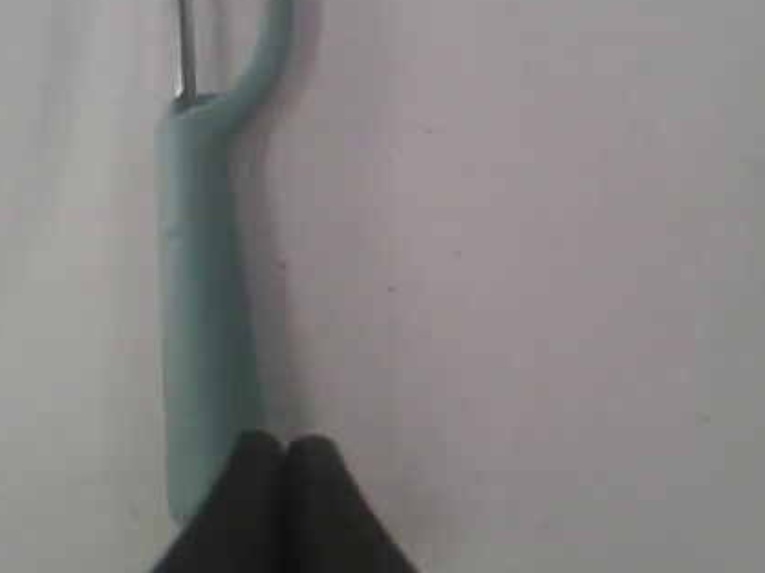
the teal peeler at pixel (215, 401) side relative to gripper (left/right) - Left
TCP to the teal peeler at pixel (215, 401) along tool axis - 7.4 centimeters
